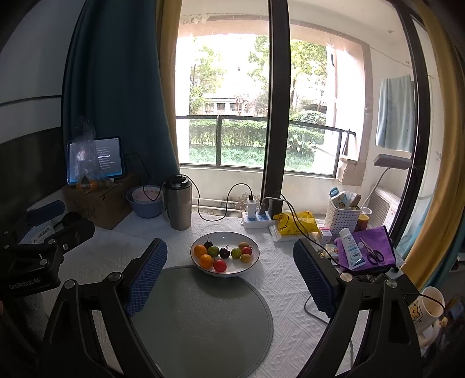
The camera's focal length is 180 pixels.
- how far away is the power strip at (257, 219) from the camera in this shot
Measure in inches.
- 23.5 in
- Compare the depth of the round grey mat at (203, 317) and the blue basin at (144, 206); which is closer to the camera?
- the round grey mat
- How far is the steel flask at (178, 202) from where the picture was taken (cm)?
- 52.8 cm
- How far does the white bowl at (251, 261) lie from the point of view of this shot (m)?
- 0.430 m
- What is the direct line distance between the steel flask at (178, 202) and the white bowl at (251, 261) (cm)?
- 27.4 cm
